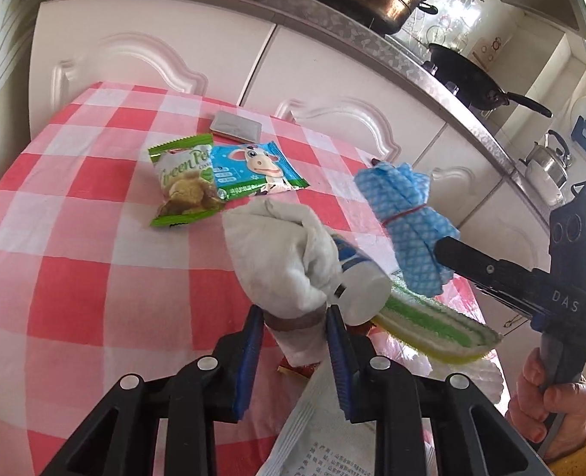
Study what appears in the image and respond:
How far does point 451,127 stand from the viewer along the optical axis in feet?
1.598

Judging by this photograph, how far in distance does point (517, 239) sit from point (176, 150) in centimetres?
92.4

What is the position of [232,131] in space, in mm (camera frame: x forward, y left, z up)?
(293, 72, 128)

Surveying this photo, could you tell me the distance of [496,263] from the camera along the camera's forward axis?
12.5 cm

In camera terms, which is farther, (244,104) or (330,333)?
(244,104)

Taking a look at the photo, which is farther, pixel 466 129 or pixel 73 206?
pixel 466 129

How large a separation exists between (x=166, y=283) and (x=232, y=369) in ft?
0.340

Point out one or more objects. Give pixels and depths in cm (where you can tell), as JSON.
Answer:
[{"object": "white printed packet", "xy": [330, 456], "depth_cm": 11.1}, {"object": "blue cow wrapper", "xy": [252, 168], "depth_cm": 24.6}, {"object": "green-striped white sponge cloth", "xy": [429, 328]}, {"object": "red checked table", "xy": [59, 263]}, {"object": "green snack wrapper", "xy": [182, 182], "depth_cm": 17.8}, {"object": "silver pouch", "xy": [235, 126], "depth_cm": 30.4}]

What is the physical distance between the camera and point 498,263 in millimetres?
125

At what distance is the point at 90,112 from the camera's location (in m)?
0.222

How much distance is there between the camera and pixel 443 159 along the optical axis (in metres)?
0.566

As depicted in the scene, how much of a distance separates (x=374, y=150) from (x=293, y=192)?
31.6 cm

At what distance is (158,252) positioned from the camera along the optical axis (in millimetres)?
166

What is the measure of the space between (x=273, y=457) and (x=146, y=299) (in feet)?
0.390

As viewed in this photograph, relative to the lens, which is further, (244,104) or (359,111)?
(359,111)

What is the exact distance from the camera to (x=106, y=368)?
10.4 cm

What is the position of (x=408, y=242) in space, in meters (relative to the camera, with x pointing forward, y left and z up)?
(0.164, -0.076, -0.003)

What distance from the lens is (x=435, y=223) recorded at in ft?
0.517
